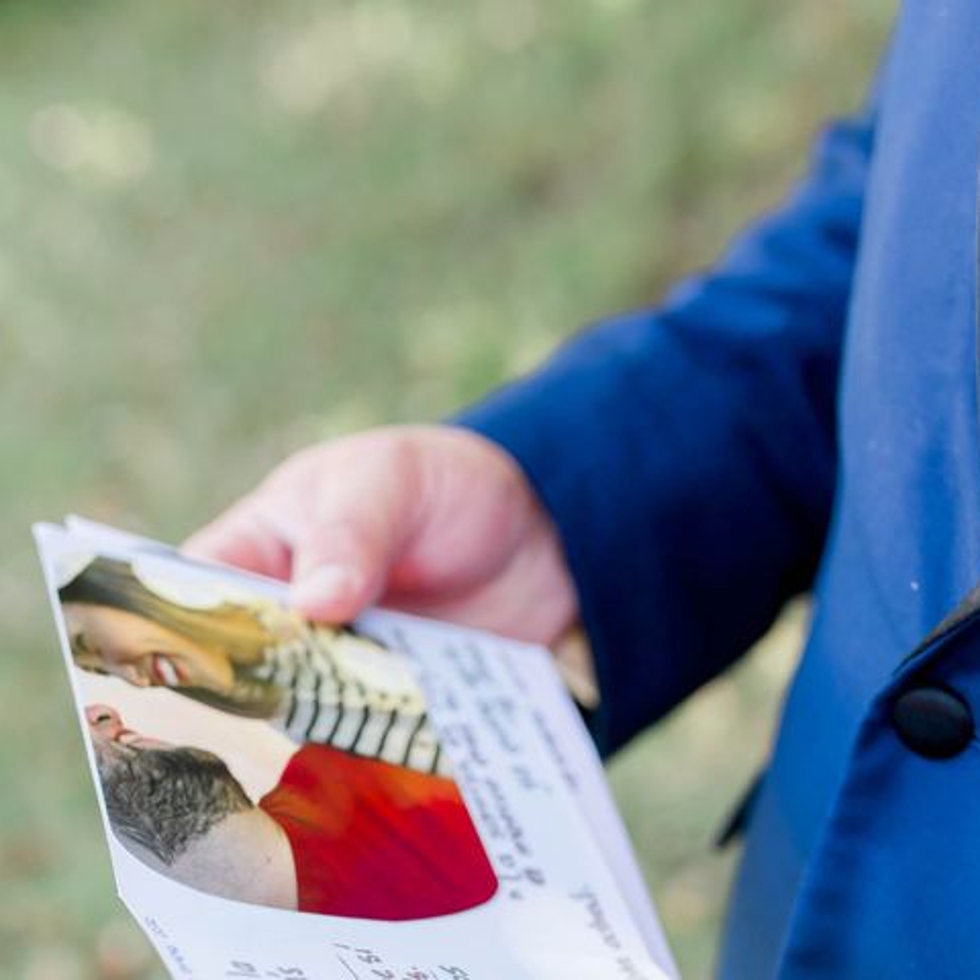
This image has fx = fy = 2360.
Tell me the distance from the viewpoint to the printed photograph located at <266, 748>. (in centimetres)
58.1
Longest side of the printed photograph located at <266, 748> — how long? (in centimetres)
13.0
